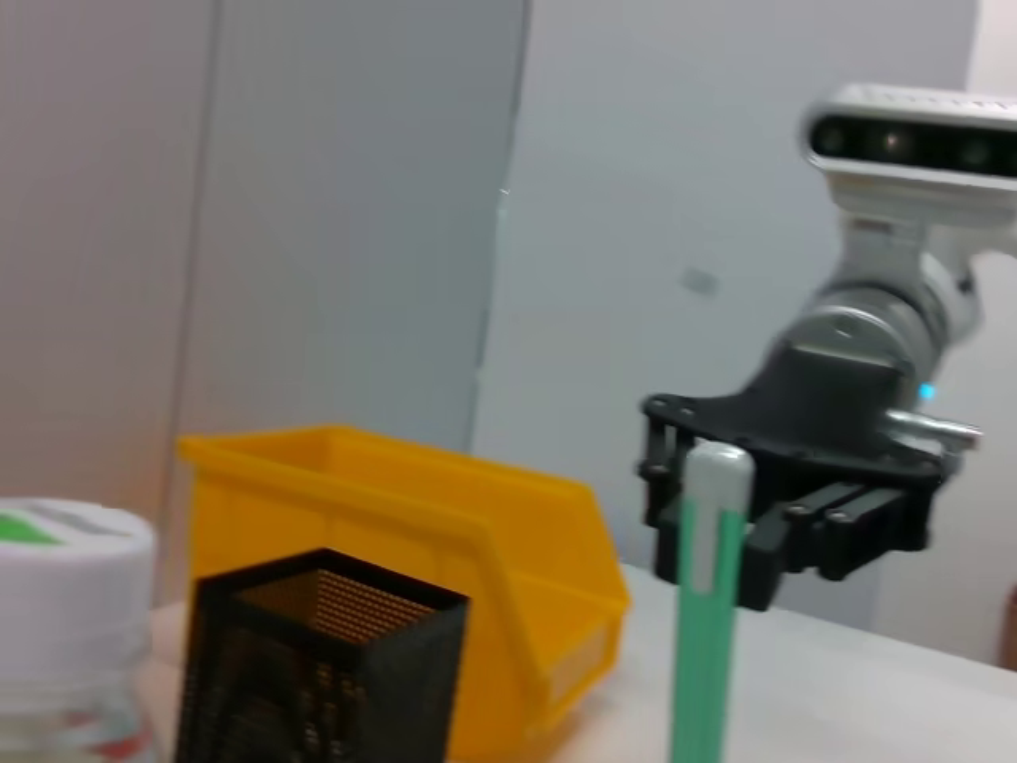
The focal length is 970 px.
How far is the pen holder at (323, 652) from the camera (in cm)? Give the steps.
Actual size ≈ 9.3 cm
Opposite edges: (189, 656), (458, 656)
Size in pixels = 458 - 189 = 269 px
Distance = focal length × actual size / size in pixels = 970 × 9.3 / 269 = 33.5 cm
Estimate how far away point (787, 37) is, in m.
0.892
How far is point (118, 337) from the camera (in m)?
0.540
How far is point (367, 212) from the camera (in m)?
0.739
